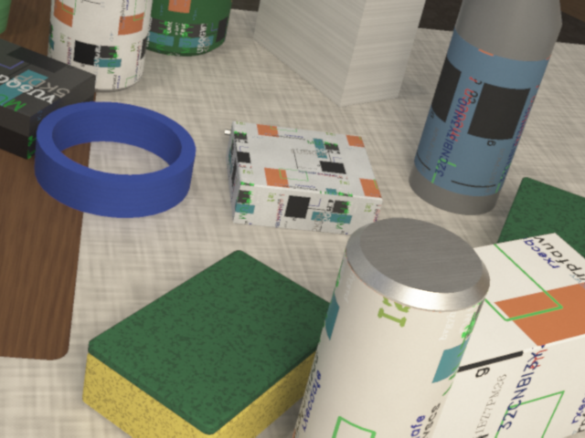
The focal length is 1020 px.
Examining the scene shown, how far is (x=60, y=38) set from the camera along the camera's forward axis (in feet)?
2.23

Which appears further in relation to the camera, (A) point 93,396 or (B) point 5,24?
(B) point 5,24

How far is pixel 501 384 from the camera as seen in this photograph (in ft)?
1.44

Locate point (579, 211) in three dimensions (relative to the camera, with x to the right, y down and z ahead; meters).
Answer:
(0.172, -0.005, 0.615)

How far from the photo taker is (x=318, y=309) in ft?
1.60

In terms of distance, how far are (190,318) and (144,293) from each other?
7.2cm

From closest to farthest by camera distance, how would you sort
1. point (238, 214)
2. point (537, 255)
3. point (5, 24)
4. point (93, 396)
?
point (93, 396)
point (537, 255)
point (238, 214)
point (5, 24)

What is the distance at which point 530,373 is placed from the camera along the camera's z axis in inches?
17.58

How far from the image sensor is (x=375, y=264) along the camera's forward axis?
353 millimetres

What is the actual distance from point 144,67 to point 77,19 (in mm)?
87

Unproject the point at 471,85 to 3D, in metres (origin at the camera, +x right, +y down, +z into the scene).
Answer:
(0.107, -0.080, 0.614)

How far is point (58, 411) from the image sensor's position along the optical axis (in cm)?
44.9

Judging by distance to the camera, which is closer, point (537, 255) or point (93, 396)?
point (93, 396)

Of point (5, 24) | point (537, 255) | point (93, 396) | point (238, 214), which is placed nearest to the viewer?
point (93, 396)

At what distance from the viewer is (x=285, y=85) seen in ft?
2.51

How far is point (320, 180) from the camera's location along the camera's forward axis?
60.3cm

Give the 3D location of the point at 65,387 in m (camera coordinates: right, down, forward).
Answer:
(-0.103, 0.076, 0.462)

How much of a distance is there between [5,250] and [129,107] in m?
0.14

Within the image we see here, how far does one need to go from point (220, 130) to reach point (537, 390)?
1.016ft

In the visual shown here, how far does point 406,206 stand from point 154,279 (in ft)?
0.62

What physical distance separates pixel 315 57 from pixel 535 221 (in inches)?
9.51

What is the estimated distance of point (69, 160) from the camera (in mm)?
574
